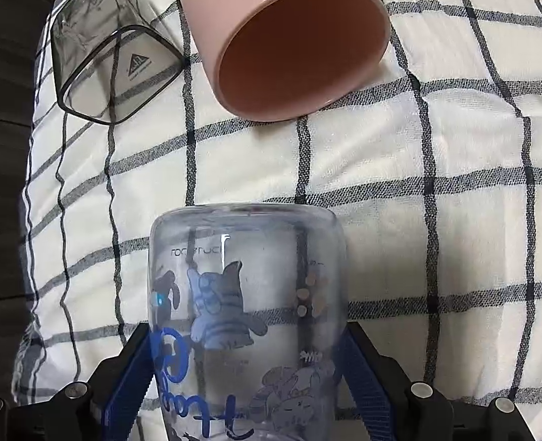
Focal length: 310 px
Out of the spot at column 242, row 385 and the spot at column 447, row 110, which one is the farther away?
The spot at column 447, row 110
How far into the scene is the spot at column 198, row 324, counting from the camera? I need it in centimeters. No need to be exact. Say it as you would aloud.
Eight centimetres
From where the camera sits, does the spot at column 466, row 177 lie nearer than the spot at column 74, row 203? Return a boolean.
True
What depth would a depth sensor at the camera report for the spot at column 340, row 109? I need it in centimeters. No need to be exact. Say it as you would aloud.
Fourteen centimetres
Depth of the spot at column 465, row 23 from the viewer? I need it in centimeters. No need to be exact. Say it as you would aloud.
Twelve centimetres
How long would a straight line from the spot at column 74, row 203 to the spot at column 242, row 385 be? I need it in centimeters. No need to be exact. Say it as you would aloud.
Nineteen centimetres
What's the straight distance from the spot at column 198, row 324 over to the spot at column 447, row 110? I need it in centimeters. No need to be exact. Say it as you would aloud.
Fourteen centimetres
